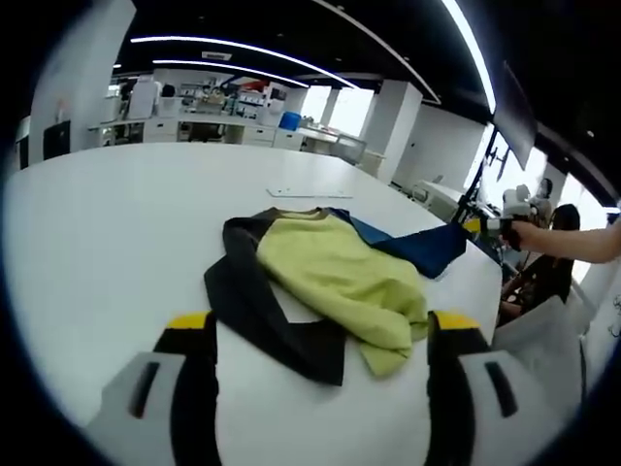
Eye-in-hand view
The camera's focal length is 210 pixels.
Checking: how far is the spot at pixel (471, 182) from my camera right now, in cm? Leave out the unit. 386.7
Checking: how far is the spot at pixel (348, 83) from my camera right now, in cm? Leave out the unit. 515.4
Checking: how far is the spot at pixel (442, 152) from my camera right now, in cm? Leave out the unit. 431.6
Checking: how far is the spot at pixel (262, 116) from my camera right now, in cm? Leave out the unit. 227.0
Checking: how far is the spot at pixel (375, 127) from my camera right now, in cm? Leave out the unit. 435.1
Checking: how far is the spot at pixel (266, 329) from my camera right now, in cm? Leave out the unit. 19.2
